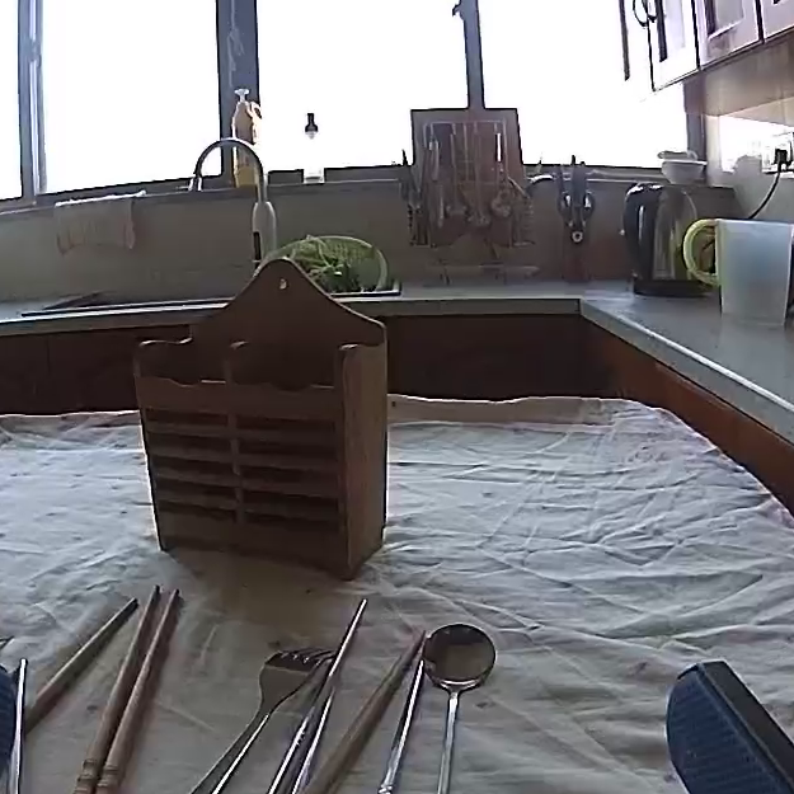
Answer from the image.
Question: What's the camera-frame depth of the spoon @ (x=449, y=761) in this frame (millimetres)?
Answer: I'd estimate 297 millimetres.

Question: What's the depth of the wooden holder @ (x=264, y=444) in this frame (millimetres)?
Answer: I'd estimate 471 millimetres.

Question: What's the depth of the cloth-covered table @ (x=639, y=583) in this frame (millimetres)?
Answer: I'd estimate 428 millimetres.

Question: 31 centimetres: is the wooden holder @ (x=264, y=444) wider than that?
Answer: No

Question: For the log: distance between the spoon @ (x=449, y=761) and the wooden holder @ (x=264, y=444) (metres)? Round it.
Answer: Looks like 0.23 metres.

